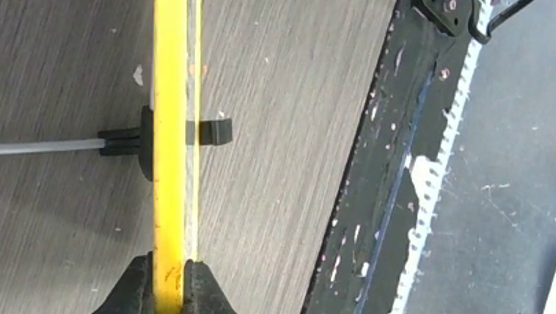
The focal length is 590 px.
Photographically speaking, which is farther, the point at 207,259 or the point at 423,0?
the point at 423,0

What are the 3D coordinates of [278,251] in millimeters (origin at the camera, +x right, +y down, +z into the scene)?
(-1, 65, 408)

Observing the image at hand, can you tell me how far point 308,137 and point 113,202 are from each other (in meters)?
0.16

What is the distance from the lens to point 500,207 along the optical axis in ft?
2.10

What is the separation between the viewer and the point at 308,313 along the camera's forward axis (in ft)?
1.44

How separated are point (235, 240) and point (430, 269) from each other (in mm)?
245

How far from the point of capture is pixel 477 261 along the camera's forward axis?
2.028ft

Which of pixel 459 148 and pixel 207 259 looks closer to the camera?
pixel 207 259

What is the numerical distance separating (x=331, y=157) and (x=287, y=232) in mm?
66

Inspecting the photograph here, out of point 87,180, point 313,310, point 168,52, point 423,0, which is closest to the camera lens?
point 168,52

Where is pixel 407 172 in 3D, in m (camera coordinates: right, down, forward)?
(0.102, 0.013, 0.509)

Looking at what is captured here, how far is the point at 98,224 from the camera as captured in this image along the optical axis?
30.2cm

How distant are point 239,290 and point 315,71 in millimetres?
155

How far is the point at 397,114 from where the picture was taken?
0.49 meters

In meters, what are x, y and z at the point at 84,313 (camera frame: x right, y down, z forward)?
(-0.103, 0.083, 0.300)

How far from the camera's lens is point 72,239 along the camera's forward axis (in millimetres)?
291

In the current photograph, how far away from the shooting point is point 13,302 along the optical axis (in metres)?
0.27

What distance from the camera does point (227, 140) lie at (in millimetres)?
326

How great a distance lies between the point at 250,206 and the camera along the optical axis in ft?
1.26

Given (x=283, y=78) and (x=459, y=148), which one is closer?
(x=283, y=78)

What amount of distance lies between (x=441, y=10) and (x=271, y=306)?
0.27 meters

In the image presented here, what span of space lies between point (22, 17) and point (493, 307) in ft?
1.86

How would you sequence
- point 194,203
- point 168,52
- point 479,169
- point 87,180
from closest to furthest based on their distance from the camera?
point 168,52 < point 87,180 < point 194,203 < point 479,169
